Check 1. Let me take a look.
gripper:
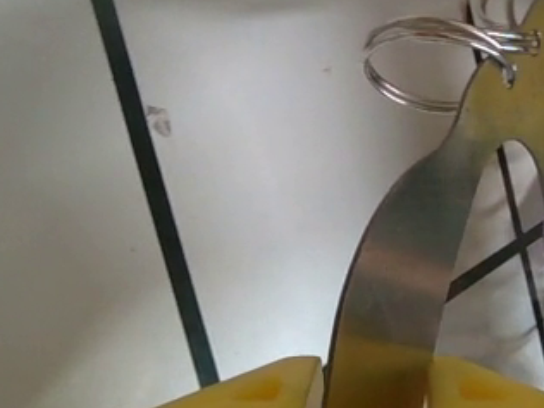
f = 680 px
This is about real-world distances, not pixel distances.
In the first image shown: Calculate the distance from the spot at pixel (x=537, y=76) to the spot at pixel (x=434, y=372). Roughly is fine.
0.06 metres
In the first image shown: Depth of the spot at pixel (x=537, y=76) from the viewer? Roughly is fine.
0.12 metres
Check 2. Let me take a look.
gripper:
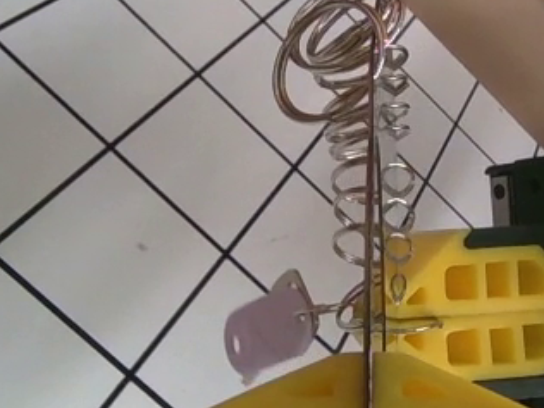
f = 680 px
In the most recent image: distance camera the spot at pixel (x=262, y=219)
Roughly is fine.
0.48 metres
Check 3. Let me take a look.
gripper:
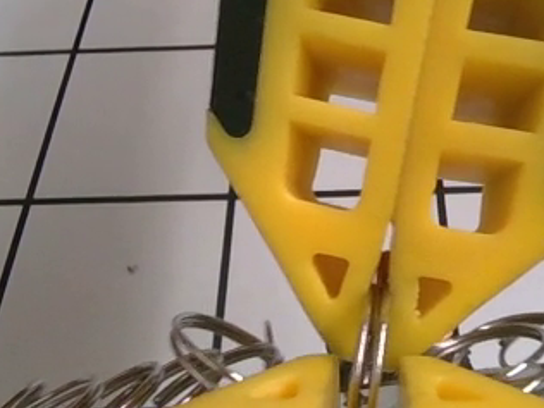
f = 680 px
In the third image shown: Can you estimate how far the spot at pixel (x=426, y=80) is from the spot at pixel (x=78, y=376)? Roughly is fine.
0.25 metres
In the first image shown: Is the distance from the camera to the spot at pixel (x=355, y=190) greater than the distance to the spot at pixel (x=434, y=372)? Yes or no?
Yes
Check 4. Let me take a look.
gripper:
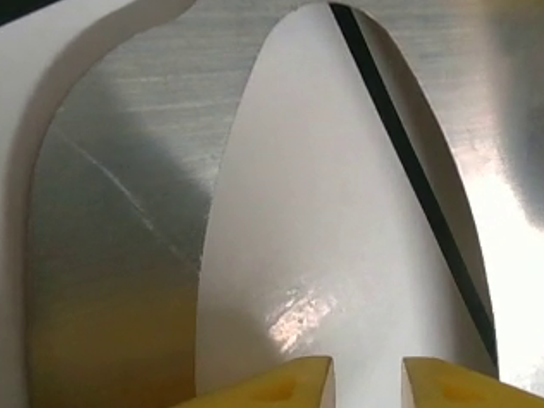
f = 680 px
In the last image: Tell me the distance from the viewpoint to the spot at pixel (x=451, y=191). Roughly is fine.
0.12 metres
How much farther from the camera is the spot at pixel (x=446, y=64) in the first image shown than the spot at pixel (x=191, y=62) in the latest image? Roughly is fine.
0.07 metres
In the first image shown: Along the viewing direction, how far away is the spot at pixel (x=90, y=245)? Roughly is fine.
0.11 metres
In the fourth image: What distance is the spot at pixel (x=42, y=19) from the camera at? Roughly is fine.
0.08 metres
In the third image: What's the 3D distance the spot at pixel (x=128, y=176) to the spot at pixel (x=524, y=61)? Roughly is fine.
0.29 metres
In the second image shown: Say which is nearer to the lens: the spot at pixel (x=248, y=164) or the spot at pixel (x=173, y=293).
The spot at pixel (x=173, y=293)
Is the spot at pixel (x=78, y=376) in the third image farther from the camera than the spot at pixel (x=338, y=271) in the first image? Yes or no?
Yes
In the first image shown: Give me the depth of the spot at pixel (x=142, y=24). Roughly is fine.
0.12 metres
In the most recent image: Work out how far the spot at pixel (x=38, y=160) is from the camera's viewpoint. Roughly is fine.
0.08 metres
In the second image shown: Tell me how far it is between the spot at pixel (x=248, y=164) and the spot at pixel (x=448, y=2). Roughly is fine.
0.39 metres
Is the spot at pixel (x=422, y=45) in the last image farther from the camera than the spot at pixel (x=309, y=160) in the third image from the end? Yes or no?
No
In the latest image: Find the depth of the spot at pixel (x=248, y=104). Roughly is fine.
0.10 metres
